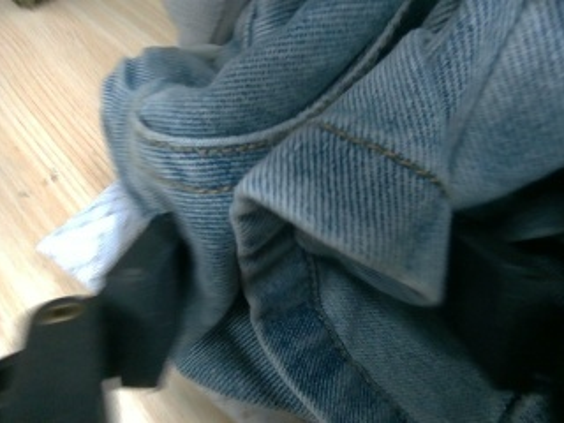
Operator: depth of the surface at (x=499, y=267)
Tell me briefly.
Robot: Seen from the camera, the surface at (x=499, y=267) lies at a depth of 6.9 centimetres.
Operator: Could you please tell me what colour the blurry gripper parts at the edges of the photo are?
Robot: They are mostly black.
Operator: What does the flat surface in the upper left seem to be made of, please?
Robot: Light wood, or a wood-look material.
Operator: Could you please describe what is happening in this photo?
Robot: A crumpled piece of blue denim with visible stitched seams fills much of the view, resting on a light wood-grain surface. Blurry black parts, probably the gripper's, are at the lower left and on the right. A bit of pale fabric or similar material pokes out from beneath the denim on the left.
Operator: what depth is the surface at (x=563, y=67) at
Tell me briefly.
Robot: From the viewpoint of this photo, the surface at (x=563, y=67) is 6.7 centimetres away.
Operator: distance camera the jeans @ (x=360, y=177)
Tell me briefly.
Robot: The distance from the camera to the jeans @ (x=360, y=177) is 6.9 centimetres.
